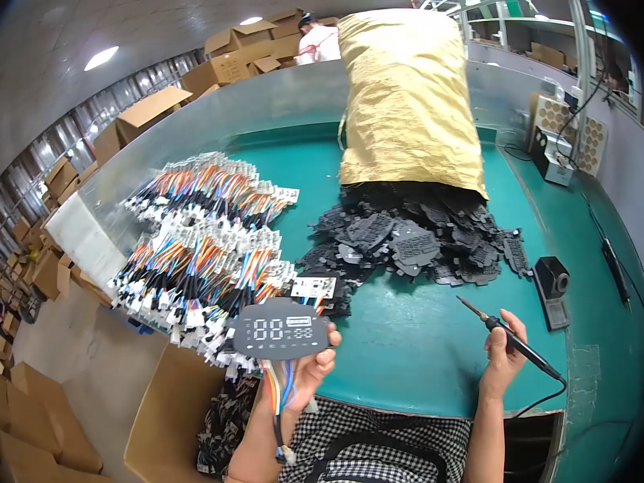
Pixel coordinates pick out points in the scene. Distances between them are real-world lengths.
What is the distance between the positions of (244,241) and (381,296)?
295mm

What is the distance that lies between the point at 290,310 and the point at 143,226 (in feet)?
2.62

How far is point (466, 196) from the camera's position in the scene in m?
0.56

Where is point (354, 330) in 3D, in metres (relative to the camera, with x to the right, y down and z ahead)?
(0.059, 0.159, 0.420)

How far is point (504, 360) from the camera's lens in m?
0.23

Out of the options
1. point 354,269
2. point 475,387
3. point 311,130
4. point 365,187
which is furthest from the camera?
point 311,130

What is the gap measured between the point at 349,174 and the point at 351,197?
0.07 metres

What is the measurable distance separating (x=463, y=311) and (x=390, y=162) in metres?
0.34

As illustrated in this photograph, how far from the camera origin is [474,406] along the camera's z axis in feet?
0.90

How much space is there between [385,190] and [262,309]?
1.441ft

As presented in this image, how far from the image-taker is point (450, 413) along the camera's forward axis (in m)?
0.28

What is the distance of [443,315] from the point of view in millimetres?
395

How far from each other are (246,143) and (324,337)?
1.12 m

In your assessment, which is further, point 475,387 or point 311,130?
point 311,130

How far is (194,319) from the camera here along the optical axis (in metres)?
0.39

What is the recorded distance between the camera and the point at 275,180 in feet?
3.87

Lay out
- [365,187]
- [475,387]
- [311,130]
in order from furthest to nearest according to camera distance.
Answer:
[311,130] → [365,187] → [475,387]

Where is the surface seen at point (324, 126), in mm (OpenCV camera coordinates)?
(21, -584, 1165)

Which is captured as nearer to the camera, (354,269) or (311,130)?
(354,269)

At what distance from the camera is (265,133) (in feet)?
3.74

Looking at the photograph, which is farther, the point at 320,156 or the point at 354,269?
the point at 320,156

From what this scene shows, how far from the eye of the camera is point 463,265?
0.44 m

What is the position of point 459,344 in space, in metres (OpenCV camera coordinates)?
(0.241, 0.174, 0.352)
